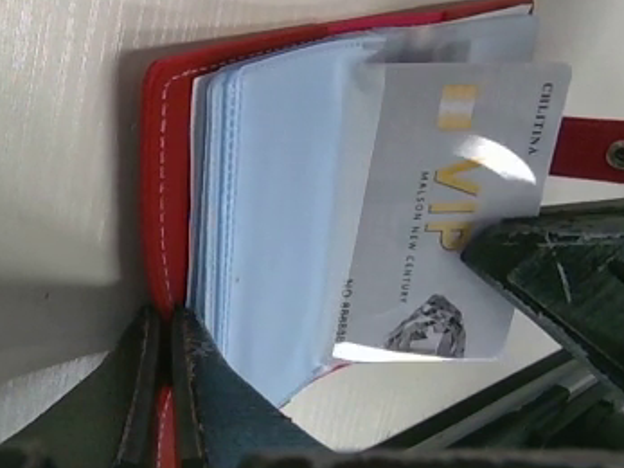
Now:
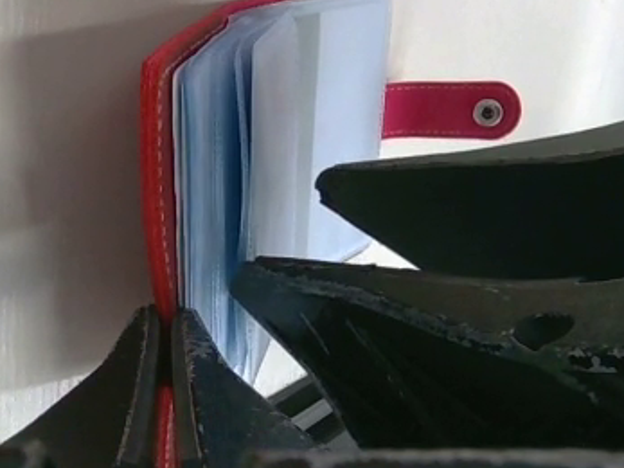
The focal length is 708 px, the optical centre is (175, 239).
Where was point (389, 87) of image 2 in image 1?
hidden
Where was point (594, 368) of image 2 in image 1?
out of view
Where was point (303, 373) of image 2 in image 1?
[383, 435]
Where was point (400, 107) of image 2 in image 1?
hidden
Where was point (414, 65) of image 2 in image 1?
hidden
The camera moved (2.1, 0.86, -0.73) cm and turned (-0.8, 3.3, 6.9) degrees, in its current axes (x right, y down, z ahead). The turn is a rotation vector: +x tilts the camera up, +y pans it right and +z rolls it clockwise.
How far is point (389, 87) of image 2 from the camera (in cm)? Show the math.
Same point in image 1: hidden, so can't triangulate
Estimated depth ≈ 26.0 cm
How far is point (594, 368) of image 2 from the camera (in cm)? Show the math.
Same point in image 1: out of view, so can't triangulate
Estimated depth ≈ 10.5 cm
